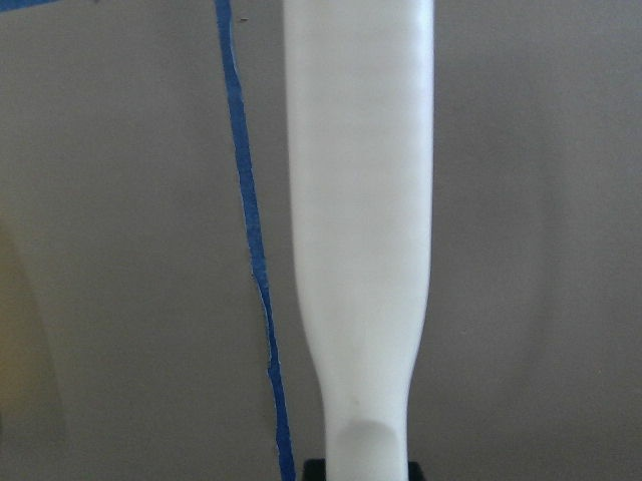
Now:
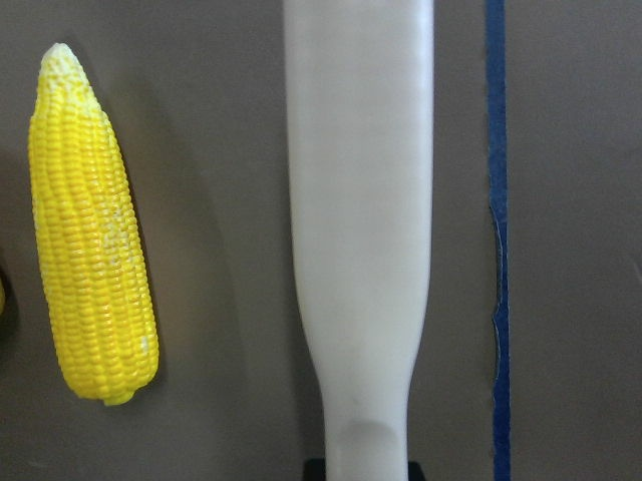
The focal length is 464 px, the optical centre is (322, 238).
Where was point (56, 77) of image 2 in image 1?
out of view
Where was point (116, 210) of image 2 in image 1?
out of view
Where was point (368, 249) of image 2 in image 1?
moved
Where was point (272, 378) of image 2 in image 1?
[88, 429]
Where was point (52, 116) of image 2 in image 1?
out of view
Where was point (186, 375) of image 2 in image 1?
[17, 427]
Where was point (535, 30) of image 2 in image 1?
[271, 130]
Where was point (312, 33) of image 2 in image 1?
moved
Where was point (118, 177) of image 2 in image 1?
out of view
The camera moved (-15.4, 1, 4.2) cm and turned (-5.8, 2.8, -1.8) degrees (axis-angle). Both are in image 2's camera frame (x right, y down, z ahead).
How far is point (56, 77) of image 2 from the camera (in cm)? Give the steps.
Match in image 1: out of view, so can't triangulate
Depth by eye ≈ 22.9 cm
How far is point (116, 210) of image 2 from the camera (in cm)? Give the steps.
Match in image 1: out of view, so can't triangulate
Depth by eye ≈ 24.0 cm
